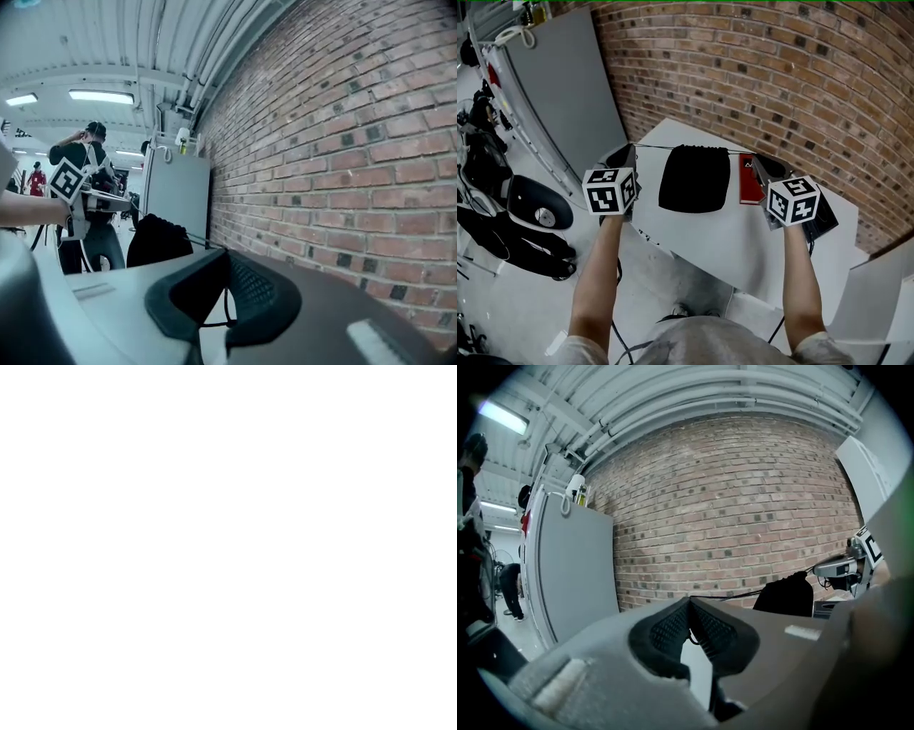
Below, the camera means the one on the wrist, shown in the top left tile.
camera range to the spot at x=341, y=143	300 mm
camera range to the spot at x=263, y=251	531 mm
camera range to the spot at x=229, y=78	1172 mm
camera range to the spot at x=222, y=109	1203 mm
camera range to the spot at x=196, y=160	1054 mm
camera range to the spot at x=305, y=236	373 mm
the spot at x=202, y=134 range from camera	1869 mm
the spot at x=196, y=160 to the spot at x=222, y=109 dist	622 mm
